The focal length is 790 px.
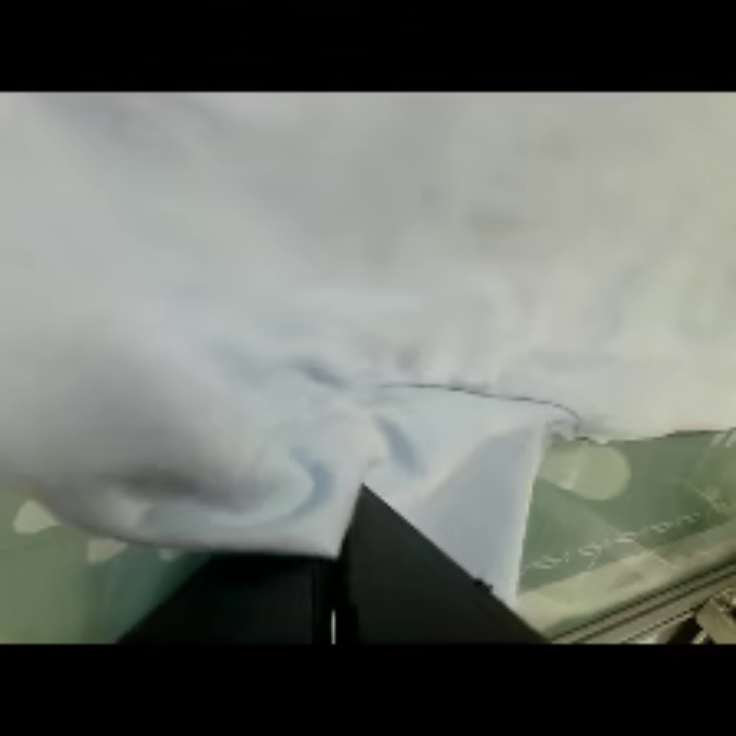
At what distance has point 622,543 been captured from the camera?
396 mm

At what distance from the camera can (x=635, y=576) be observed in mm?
443

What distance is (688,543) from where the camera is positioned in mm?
461

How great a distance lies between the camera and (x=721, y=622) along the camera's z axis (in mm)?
529

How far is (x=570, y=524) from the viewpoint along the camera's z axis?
0.342m

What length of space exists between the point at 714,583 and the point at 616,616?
11.2 cm

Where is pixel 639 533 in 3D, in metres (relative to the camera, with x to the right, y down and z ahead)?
(0.150, 0.078, 0.400)

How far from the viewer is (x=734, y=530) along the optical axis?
19.74 inches

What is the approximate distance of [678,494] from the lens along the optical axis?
399mm

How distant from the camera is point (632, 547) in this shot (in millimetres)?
409

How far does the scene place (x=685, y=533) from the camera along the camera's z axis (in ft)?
1.460

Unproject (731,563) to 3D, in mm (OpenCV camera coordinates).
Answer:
(267, 126, 544)

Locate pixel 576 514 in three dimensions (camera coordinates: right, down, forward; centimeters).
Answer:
(10.0, 5.8, 34.0)
